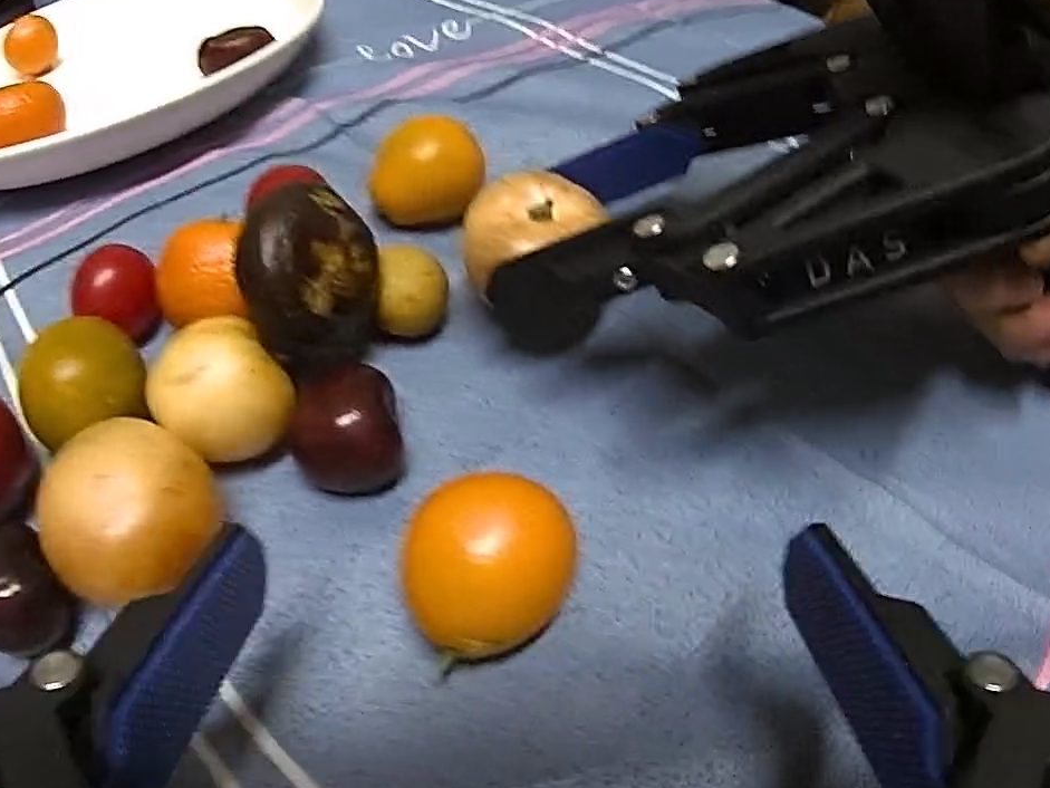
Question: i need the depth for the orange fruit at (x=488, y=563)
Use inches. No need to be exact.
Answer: 5in.

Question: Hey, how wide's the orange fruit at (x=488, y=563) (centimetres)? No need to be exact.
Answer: 4cm.

